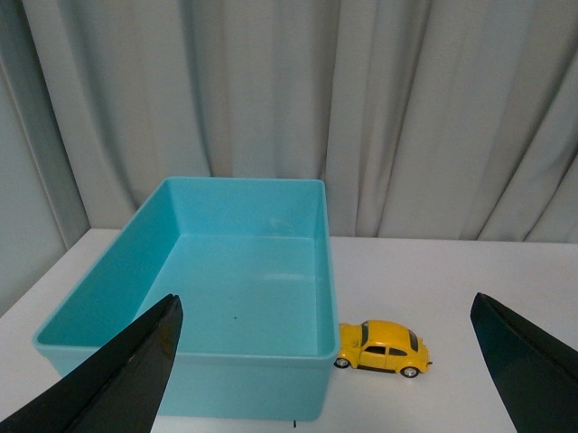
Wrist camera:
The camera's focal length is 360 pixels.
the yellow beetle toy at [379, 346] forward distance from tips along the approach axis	6.7 in.
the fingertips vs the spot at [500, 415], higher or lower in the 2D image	Higher.
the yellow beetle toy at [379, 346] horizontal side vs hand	Right.
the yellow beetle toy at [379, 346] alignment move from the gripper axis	Right 3.2 in, then down 8.5 in.
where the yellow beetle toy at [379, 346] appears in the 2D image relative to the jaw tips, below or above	Below.
